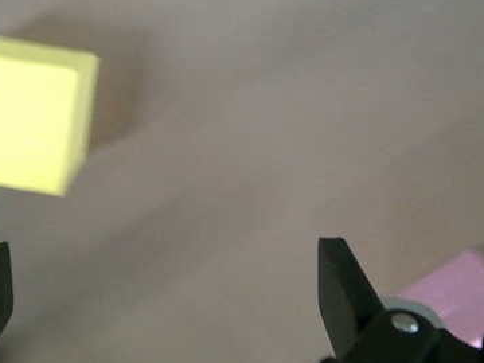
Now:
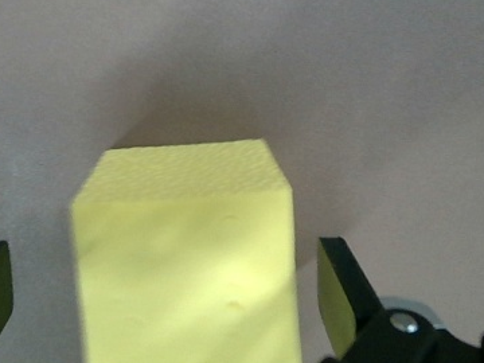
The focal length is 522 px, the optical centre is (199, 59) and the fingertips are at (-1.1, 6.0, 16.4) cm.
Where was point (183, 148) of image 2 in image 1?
[42, 46]
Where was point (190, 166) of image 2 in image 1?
[33, 50]
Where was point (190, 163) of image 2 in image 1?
[34, 49]
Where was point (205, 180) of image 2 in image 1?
[34, 57]
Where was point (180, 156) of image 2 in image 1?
[32, 46]
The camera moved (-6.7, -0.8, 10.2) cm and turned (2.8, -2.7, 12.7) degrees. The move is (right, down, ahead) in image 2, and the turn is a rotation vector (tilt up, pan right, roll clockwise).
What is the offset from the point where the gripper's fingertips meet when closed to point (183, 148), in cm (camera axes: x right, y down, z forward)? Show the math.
In image 1: (42, 46)
Lens distortion: small
Corrected for the turn = (42, 46) rotated by (-2.8, 2.7, -12.7) degrees = (72, 103)
Parallax in x = 72 - 183 = -111 px
Pixels from centre = 72 - 199 = -127 px
Depth = (focal length · move right - pixels from centre · move ahead) / parallax = (522 · (-6.7) - (-127) · 10.2) / (-111) = (-3497.4 - (-1295.4)) / (-111) = -2202 / (-111) = 19.8 cm
Right of the camera = (x - centre x) · depth / focal length = (183 - 199) · 19.8 / 522 = -0.6 cm
Down from the camera = (y - centre y) · depth / focal length = (148 - 59) · 19.8 / 522 = 3.4 cm
Offset = (right, down, depth) - fingertips = (-0.6, 3.4, 19.8) - (-1.1, 6.0, 16.4) = (0.5, -2.6, 3.4) cm
Between the fingers? no
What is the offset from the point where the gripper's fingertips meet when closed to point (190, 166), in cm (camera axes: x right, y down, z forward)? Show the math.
In image 1: (33, 50)
Lens distortion: small
Corrected for the turn = (33, 50) rotated by (-2.8, 2.7, -12.7) degrees = (64, 109)
Parallax in x = 64 - 190 = -126 px
Pixels from centre = 64 - 199 = -135 px
Depth = (focal length · move right - pixels from centre · move ahead) / parallax = (522 · (-6.7) - (-135) · 10.2) / (-126) = (-3497.4 - (-1377)) / (-126) = -2120.4 / (-126) = 16.8 cm
Right of the camera = (x - centre x) · depth / focal length = (190 - 199) · 16.8 / 522 = -0.3 cm
Down from the camera = (y - centre y) · depth / focal length = (166 - 59) · 16.8 / 522 = 3.4 cm
Offset = (right, down, depth) - fingertips = (-0.3, 3.4, 16.8) - (-1.1, 6.0, 16.4) = (0.8, -2.6, 0.4) cm
Between the fingers? no
